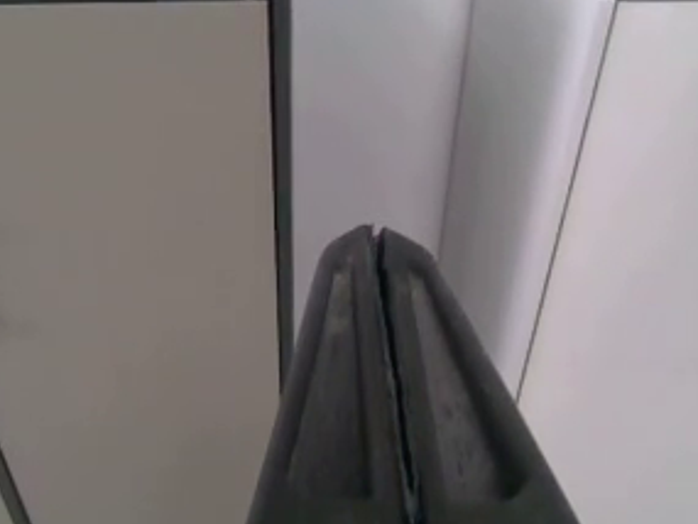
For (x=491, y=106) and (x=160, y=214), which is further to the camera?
(x=491, y=106)

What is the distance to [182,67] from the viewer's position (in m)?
0.45

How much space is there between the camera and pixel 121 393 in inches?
24.27

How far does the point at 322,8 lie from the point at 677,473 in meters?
0.54

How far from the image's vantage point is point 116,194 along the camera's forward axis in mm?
502

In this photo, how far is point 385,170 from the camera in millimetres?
850

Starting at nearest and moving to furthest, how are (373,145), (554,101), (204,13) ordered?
1. (204,13)
2. (554,101)
3. (373,145)

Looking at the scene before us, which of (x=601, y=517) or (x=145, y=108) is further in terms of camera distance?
(x=601, y=517)

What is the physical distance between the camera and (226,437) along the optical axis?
2.165 feet

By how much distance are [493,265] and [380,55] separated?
0.768 feet

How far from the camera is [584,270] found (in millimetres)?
579

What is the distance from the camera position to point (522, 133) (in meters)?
0.60

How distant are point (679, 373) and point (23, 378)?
0.52 meters

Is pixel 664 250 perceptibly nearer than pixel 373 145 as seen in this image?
Yes

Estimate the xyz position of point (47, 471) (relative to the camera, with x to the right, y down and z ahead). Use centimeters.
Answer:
(-26.0, 18.0, 67.6)

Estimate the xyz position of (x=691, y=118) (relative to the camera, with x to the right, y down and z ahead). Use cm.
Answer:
(20.7, -8.7, 50.8)

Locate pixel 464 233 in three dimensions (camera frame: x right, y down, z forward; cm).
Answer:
(10.8, -2.7, 79.5)

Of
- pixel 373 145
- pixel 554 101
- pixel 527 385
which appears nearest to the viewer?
pixel 554 101

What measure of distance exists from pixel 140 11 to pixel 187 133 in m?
0.07

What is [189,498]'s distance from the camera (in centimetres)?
71.2

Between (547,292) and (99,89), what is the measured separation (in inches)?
13.33

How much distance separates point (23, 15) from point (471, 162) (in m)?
0.44

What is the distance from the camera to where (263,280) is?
552mm
